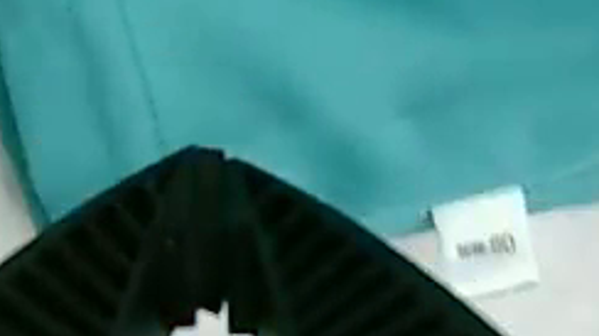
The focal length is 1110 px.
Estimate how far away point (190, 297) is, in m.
0.12
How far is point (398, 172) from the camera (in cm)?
17.9
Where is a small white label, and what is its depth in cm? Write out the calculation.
Position in the image: (482, 246)
Endpoints: (441, 256), (529, 234)
Size in pixels = sqrt((529 - 441)^2 + (256 - 234)^2) = 91 px
Physical size: about 1.5 cm
Depth = focal length * physical size / size in pixels = 1110 * 1.5 / 91 = 18.3 cm
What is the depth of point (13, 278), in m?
0.10
